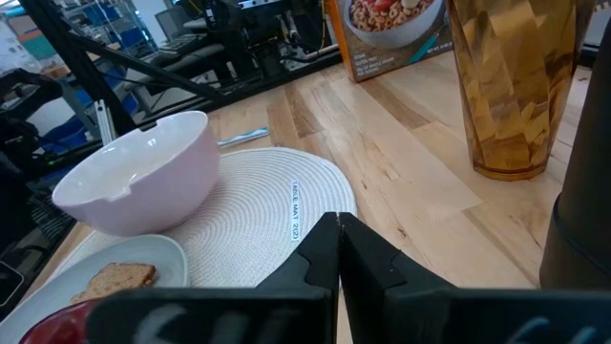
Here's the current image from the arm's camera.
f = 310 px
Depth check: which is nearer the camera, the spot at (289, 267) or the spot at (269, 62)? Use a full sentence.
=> Between the spot at (289, 267) and the spot at (269, 62), the one more in the foreground is the spot at (289, 267).
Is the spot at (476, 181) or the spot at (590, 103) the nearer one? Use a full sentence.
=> In the depth comparison of the spot at (476, 181) and the spot at (590, 103), the closer one is the spot at (590, 103).
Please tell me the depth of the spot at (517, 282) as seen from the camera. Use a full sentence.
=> The camera is separated from the spot at (517, 282) by 0.20 metres.
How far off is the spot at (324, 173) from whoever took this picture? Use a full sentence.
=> In camera coordinates, the spot at (324, 173) has a depth of 0.37 metres.
